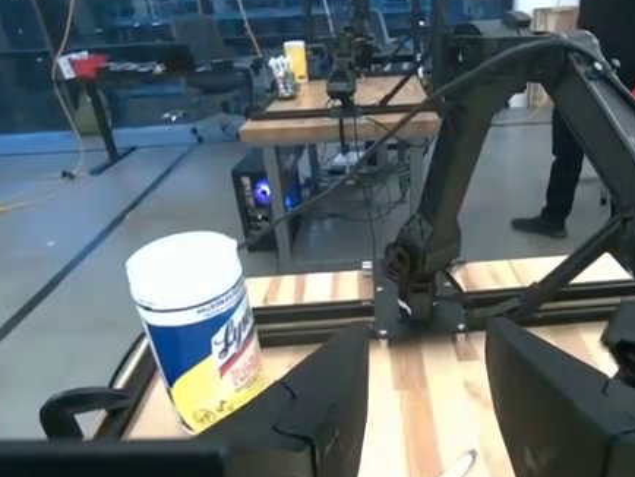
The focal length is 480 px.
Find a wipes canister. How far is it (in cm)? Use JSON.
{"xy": [183, 269], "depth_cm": 44.9}
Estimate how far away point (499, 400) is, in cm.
9.5
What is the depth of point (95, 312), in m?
2.25
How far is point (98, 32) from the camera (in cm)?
400.7
